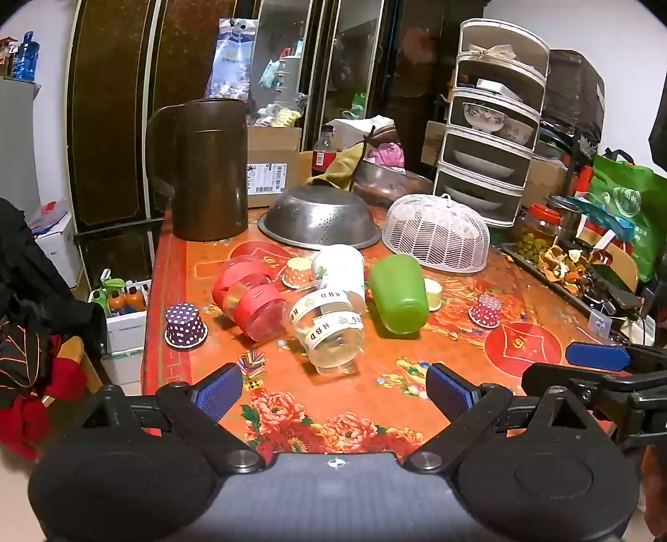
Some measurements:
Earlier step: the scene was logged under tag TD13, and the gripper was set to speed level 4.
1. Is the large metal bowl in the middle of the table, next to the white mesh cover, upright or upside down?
It is upside down.
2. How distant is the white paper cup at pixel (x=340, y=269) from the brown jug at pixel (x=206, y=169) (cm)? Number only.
31.5
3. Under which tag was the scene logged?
Tag TD13
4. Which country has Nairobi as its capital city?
Nairobi is the capital of Kenya.
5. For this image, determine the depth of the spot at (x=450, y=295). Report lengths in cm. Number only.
46.9
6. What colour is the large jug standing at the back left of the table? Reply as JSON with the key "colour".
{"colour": "brown"}
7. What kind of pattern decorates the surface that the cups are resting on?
It has a floral pattern.
